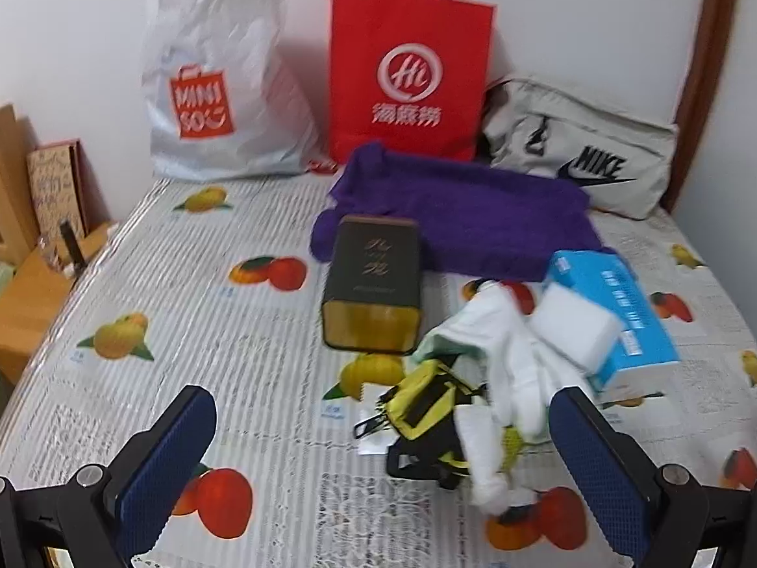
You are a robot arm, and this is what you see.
Tap the yellow-black pouch on its side farthest from the white sponge block @ (x=576, y=325). Does it scoot left or right as the camera sees it? Answer in JSON.
Answer:
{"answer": "right"}
Someone sees this photo directly on a screen. Which half, left or right, should they look at to find the white sponge block @ (x=576, y=325)? Answer in JSON.
Answer:
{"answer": "right"}
